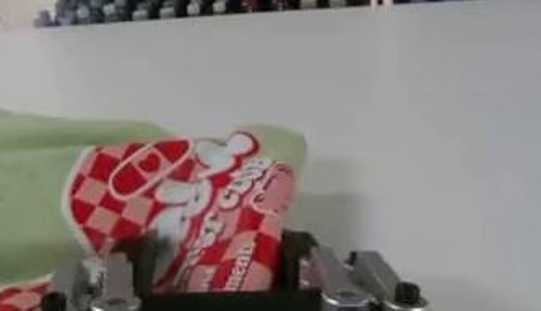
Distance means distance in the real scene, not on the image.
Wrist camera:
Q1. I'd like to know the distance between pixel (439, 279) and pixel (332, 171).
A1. It's about 0.085 m.

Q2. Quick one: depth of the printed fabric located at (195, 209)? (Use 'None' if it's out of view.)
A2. 0.247 m from the camera.

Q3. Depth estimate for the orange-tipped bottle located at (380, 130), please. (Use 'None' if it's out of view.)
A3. None

